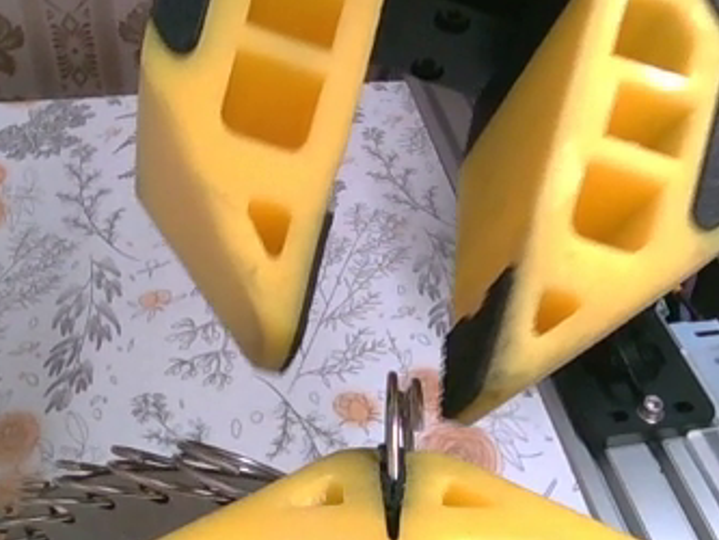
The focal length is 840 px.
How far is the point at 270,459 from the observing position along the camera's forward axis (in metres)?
0.403

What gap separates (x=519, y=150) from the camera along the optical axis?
0.378ft

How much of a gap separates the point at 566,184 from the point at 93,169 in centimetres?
50.5

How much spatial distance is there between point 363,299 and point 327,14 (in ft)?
1.259

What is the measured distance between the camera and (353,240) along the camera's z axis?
0.518m

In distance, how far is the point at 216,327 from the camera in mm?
463

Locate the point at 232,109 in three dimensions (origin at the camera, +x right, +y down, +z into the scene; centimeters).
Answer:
(-1.6, -2.0, 10.4)

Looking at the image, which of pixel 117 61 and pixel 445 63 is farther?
pixel 117 61

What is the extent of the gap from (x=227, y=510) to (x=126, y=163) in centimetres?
51.6

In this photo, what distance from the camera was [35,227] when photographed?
515 millimetres

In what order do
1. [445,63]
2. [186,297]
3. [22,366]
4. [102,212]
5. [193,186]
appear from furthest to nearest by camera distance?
[102,212], [186,297], [22,366], [445,63], [193,186]

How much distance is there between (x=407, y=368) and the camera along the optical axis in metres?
0.448

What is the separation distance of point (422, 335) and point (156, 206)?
1.195 ft

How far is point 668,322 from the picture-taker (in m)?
0.484

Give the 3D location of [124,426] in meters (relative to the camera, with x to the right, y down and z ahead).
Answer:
(-0.113, 0.074, 0.414)

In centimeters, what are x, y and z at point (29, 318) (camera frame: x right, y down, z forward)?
(-17.8, 2.5, 46.1)

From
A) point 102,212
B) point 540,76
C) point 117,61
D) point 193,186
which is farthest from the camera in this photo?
point 117,61

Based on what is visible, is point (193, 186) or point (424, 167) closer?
point (193, 186)

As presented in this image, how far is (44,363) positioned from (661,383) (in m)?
0.315

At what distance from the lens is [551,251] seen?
10.0 centimetres

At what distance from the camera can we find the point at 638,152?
0.103 meters

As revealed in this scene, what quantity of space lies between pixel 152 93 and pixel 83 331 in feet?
1.263

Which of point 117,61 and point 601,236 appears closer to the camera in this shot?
point 601,236
